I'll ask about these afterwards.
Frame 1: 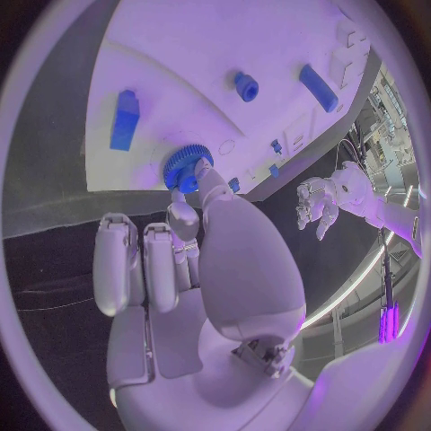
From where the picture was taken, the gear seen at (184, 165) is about 4.9 in away.
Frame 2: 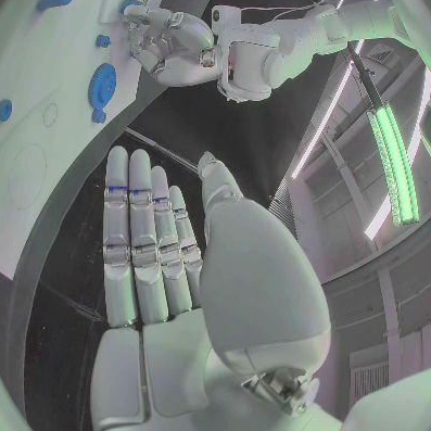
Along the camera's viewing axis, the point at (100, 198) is 26.1 in out.
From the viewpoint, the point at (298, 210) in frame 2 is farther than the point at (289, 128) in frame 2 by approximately 33.6 in.
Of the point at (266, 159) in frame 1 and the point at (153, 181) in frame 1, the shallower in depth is the point at (153, 181) in frame 1.
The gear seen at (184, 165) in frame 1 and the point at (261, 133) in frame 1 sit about 4.5 in from each other.
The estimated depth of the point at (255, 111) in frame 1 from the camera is 3.9 in.
